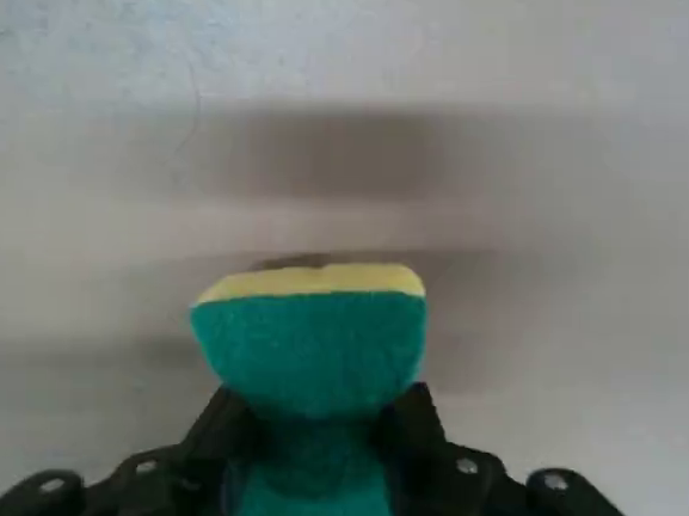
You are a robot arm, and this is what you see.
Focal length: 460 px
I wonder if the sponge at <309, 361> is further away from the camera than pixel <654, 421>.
No.
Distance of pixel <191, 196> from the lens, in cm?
16.5 cm.
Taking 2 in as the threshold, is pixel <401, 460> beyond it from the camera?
Yes.
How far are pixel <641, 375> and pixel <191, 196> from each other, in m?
0.201 m.
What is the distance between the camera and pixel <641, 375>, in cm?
19.7 cm.
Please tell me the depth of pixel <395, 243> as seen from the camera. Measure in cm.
17.3 cm.
